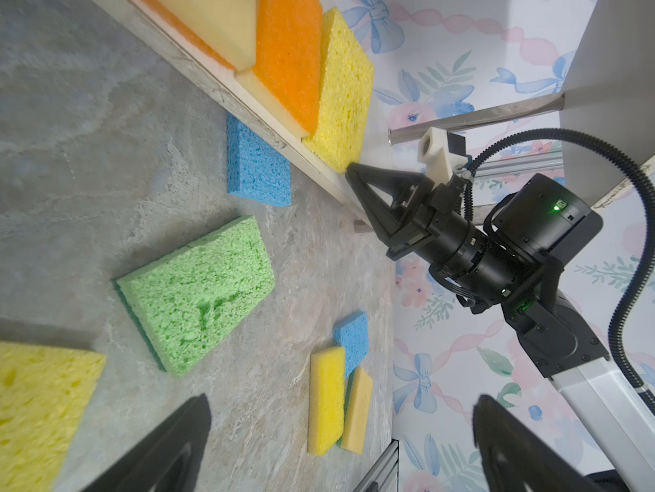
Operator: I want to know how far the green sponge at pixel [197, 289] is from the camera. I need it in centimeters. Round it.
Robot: 20cm from the camera.
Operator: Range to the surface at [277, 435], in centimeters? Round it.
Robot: Somewhere near 30cm.
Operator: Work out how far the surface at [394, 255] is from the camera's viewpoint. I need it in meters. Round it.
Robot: The surface at [394, 255] sits about 0.31m away.
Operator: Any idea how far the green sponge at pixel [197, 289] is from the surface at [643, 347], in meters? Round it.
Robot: It comes to 0.88m.
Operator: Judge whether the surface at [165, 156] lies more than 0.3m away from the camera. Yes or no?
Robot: no
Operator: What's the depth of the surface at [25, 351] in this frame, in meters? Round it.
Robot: 0.13m.
